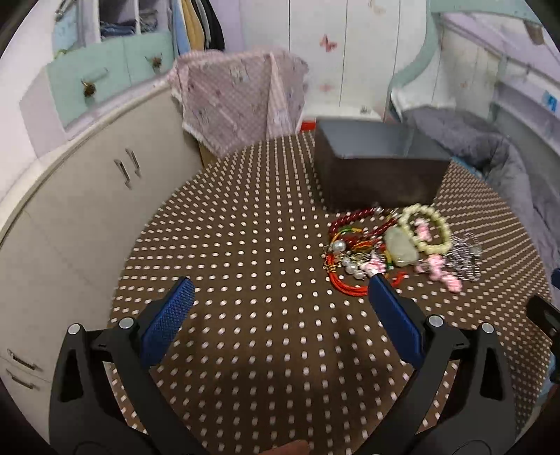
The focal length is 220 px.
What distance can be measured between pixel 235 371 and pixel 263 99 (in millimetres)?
938

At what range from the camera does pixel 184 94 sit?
2.629 ft

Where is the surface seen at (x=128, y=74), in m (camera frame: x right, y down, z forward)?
(-0.608, -0.568, 0.555)

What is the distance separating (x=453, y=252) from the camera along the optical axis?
17.0 centimetres

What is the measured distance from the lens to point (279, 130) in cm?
86.4

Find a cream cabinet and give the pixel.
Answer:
[70,217]

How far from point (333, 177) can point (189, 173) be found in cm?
101.5

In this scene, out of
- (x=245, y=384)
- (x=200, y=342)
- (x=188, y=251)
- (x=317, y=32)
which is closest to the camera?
(x=245, y=384)

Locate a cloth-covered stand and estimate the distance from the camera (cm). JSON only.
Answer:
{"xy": [242, 102], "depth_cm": 85.1}

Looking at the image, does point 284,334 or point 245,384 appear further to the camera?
point 284,334

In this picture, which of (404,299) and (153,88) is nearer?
(404,299)

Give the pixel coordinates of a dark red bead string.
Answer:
(354, 217)

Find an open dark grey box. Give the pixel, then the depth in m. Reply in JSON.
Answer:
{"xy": [378, 168], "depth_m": 0.182}

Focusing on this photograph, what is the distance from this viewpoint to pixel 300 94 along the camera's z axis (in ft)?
3.98

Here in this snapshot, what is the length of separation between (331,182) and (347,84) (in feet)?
5.11

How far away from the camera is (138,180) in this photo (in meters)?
0.66

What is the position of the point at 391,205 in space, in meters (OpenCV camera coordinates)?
(0.122, -0.013, 0.218)

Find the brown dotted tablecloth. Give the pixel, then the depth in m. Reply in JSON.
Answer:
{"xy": [245, 245], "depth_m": 0.194}

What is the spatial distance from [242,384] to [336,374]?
6.3 centimetres

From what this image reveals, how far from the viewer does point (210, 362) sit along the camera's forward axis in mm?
119

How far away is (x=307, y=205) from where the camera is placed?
22.9 centimetres

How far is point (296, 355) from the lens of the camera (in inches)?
4.89
